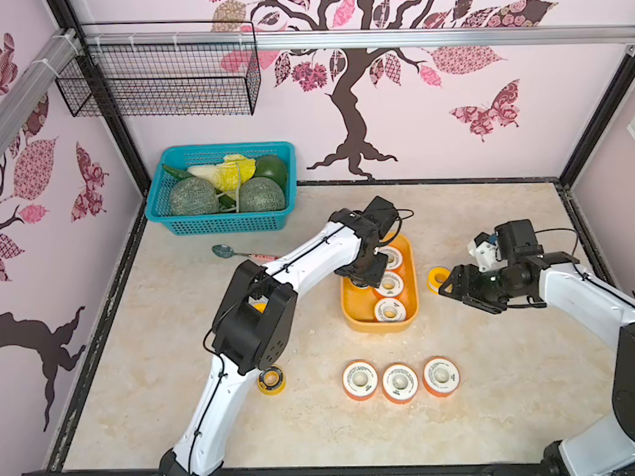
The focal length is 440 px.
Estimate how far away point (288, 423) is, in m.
0.84
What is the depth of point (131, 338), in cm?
96.0
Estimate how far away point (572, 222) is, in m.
1.17
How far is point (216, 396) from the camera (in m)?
0.61
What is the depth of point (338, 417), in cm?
83.9
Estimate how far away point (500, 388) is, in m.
0.88
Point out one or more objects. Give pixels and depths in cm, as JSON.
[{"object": "dark green avocado", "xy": [266, 165], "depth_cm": 114.9}, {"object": "yellow white cabbage toy", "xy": [228, 175], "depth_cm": 112.8}]
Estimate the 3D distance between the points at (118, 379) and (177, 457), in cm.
31.5
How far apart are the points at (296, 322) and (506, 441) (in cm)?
46.9
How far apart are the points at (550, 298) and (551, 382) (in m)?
0.34
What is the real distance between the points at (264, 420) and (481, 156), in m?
0.86
